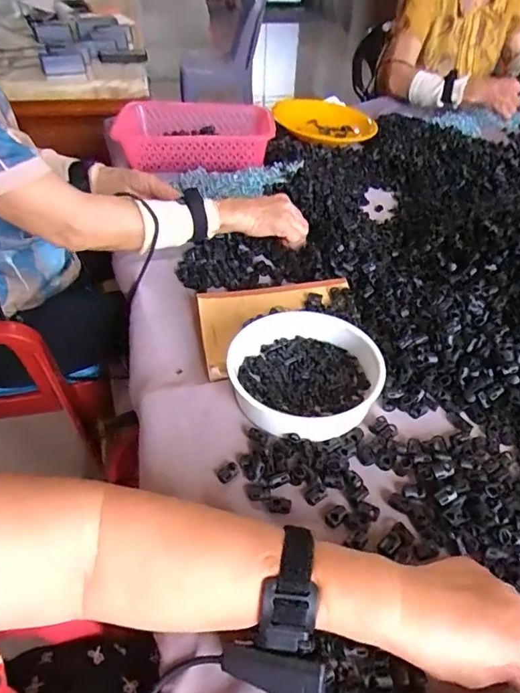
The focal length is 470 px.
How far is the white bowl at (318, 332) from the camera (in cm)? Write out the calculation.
Edges: (228, 375), (386, 375)
Actual span ≈ 17.3 cm
Apparent span = 386 - 228 = 158 px
Depth = focal length * actual span / apparent span = 470 * 17.3 / 158 = 51.5 cm
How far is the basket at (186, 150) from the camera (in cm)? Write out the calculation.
Edges: (110, 135), (275, 135)
Actual span ≈ 33.9 cm
Apparent span = 275 - 110 = 165 px
Depth = focal length * actual span / apparent span = 470 * 33.9 / 165 = 96.6 cm
